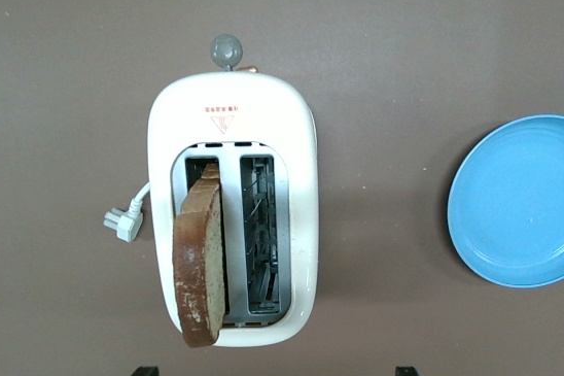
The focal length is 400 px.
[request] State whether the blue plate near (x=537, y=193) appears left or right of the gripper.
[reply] Going by the photo, right.
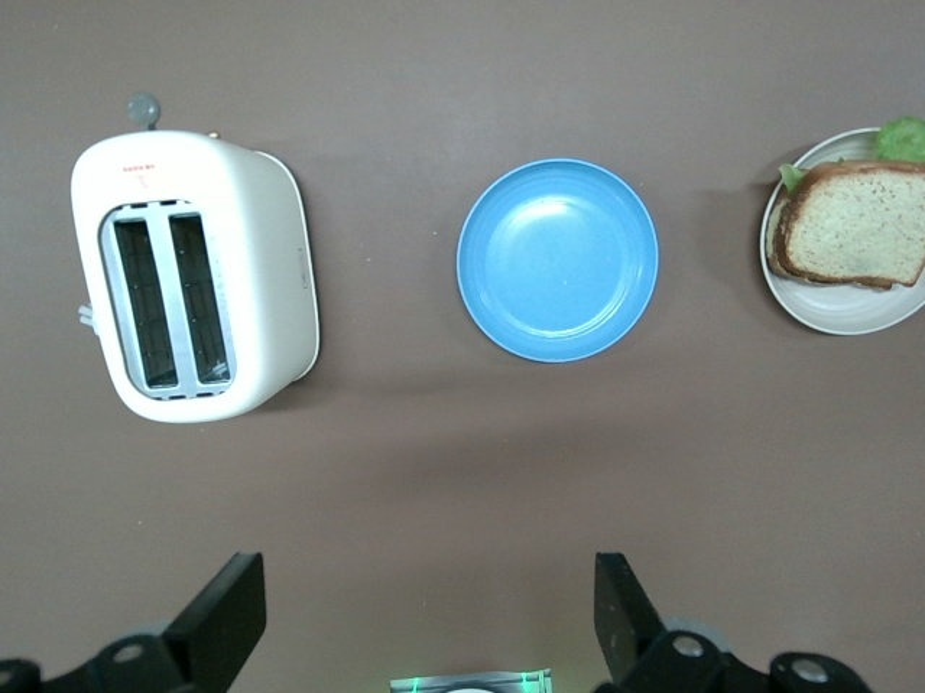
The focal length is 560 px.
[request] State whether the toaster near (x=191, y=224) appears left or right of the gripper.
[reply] Going by the photo, left.
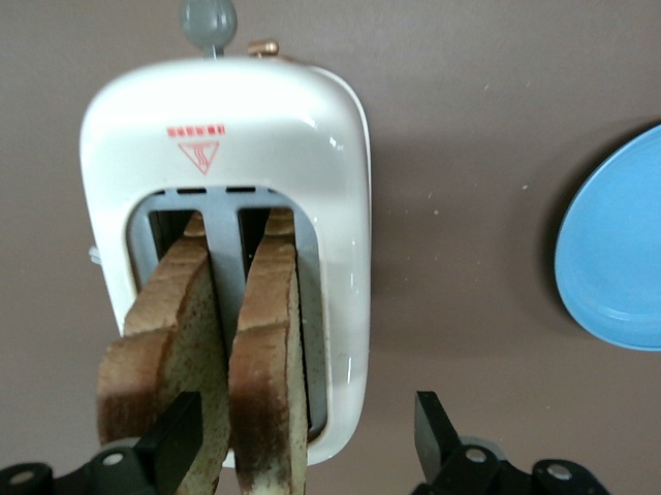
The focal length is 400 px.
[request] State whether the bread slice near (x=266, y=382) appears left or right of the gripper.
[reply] Going by the photo, left.
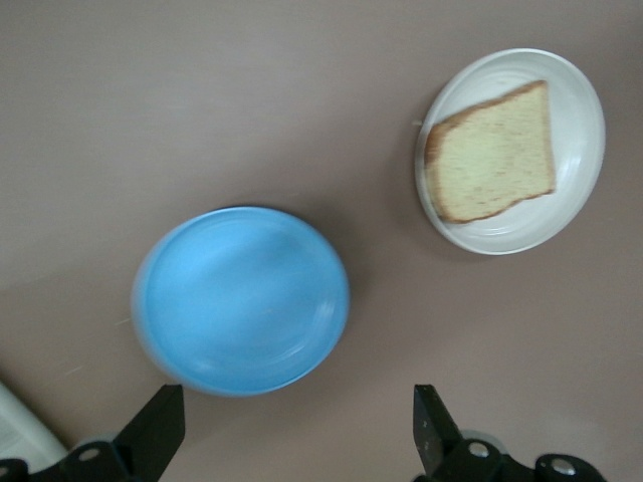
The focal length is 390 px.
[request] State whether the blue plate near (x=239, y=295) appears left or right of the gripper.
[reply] Going by the photo, left.
